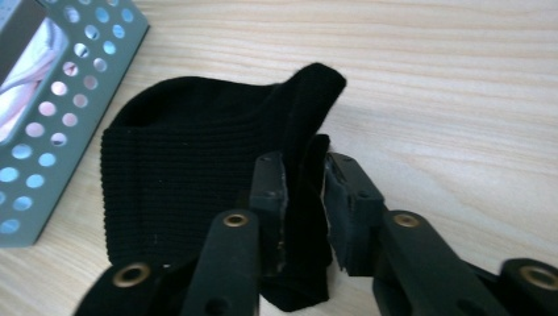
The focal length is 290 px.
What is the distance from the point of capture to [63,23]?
0.18m

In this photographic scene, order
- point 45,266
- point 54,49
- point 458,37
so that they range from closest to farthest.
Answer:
point 458,37 < point 45,266 < point 54,49

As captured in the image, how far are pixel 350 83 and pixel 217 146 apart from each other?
0.09 metres

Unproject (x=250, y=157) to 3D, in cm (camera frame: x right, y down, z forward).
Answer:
(-1.5, 0.0, 15.7)

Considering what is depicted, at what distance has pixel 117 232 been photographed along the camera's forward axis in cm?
17.1

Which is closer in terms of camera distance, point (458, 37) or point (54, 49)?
point (458, 37)

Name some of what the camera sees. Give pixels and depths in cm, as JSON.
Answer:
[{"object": "black knit cloth", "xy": [191, 178], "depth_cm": 16.4}]

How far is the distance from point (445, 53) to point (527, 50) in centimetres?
3.9

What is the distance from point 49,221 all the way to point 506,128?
0.942 feet

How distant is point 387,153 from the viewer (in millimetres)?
154

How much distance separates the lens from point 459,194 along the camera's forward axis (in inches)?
5.45

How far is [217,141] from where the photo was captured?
0.16m

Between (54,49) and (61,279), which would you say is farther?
(54,49)

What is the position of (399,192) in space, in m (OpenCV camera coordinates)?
(0.062, 0.018, 0.146)

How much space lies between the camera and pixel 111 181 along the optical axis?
0.17 metres

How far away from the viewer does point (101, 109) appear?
0.21 meters

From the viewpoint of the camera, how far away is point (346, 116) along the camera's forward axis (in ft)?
0.55
